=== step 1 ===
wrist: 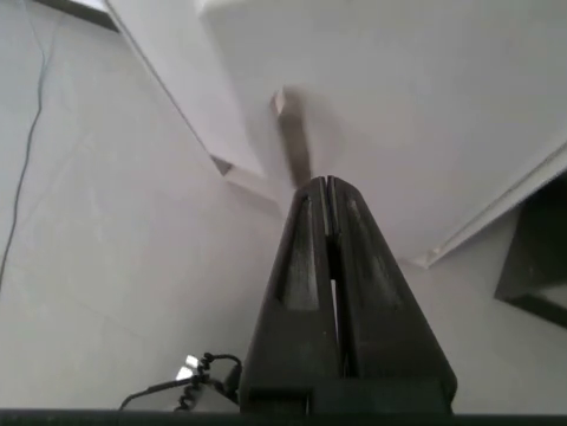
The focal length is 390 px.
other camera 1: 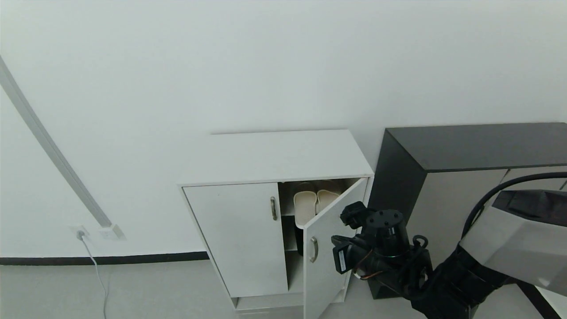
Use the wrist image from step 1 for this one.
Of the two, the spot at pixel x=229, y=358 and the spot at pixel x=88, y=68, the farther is the spot at pixel x=88, y=68.
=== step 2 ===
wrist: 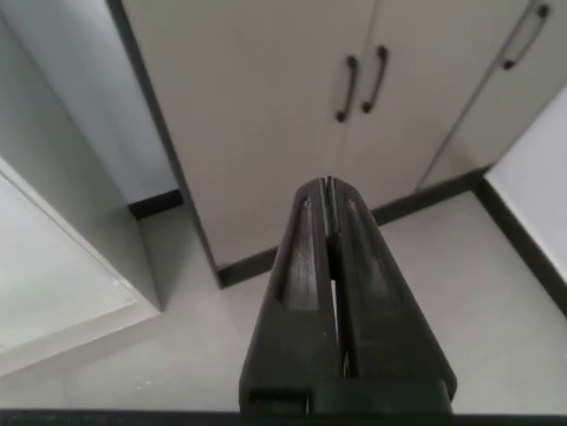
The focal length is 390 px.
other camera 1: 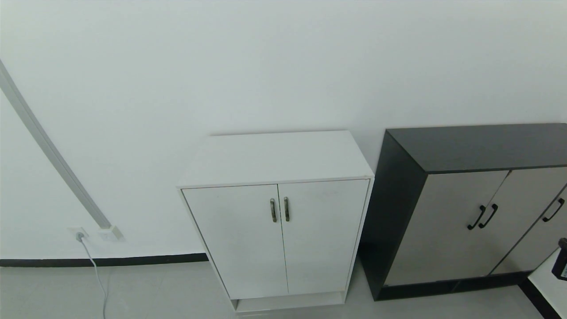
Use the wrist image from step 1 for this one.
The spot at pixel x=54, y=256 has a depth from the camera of 1157 millimetres.
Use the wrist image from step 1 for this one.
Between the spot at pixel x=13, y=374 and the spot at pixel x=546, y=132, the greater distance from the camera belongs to the spot at pixel x=13, y=374.
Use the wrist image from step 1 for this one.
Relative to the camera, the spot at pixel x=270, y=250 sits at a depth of 1047 millimetres.
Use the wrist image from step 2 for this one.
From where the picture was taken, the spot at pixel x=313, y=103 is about 537 millimetres away.
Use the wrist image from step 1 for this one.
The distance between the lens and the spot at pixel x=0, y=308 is 1130 millimetres.
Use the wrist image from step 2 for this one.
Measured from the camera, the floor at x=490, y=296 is 1098 millimetres away.
